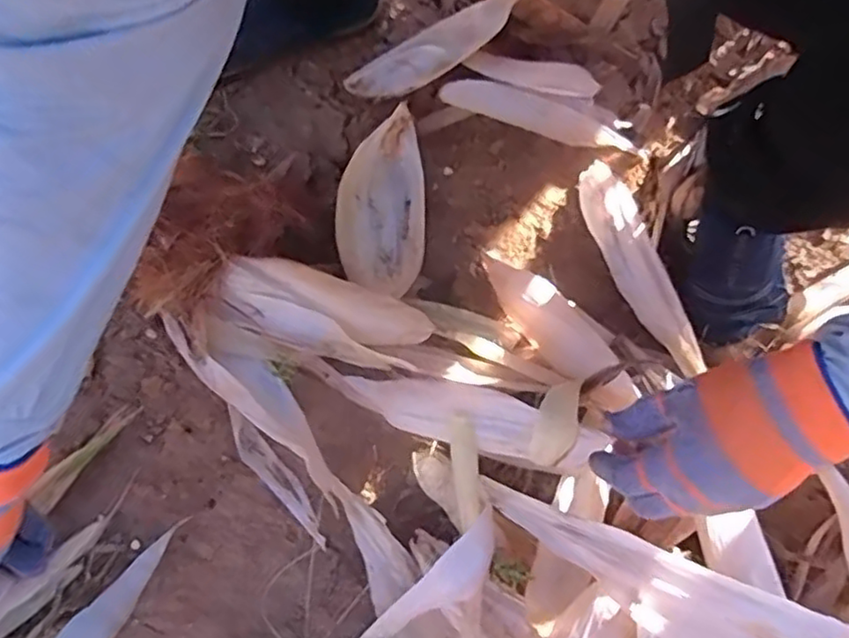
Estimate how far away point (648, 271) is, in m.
0.61
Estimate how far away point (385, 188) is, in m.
0.62
